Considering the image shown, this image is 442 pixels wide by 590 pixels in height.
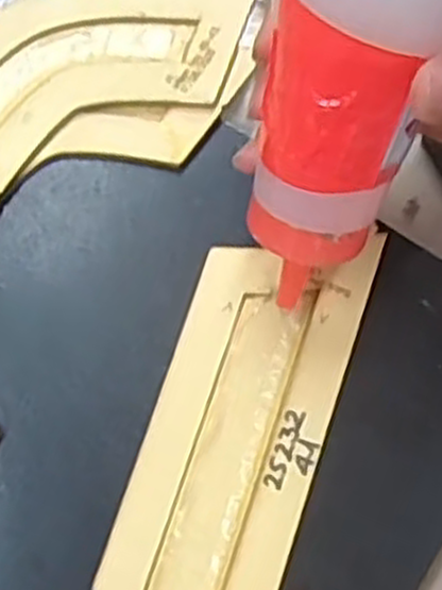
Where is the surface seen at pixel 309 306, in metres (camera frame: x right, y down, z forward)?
(0.037, 0.005, 0.358)

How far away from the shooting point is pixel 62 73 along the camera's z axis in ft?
1.219

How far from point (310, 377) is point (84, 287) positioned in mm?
103

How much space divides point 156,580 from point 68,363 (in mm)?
96

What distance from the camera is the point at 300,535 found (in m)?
0.337

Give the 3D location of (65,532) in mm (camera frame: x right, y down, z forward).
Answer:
(-63, 96, 334)

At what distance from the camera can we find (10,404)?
0.343 m

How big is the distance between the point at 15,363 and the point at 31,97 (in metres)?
0.117

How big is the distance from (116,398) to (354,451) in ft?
0.332

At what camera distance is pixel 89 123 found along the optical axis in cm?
36.9

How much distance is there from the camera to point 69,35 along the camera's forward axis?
0.376 meters

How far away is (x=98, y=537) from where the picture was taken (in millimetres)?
333

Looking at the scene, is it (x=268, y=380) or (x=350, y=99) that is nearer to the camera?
(x=350, y=99)

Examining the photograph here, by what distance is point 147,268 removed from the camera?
0.361 meters

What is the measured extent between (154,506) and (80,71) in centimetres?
19.1

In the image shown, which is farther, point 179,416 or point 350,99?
point 179,416

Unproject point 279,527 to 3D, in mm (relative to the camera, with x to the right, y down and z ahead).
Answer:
(23, 94, 334)

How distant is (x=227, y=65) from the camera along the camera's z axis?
1.233 feet

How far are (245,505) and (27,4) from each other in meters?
0.241

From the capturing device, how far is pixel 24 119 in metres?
0.366
